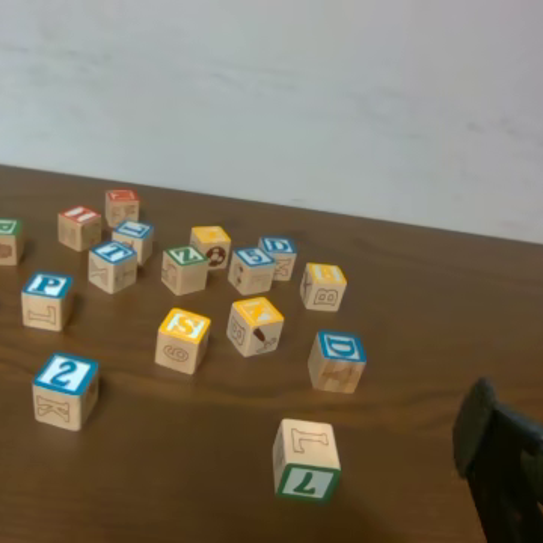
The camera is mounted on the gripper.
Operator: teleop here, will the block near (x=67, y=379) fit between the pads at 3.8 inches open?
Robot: yep
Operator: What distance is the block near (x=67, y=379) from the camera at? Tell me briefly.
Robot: 11.2 inches from the camera.
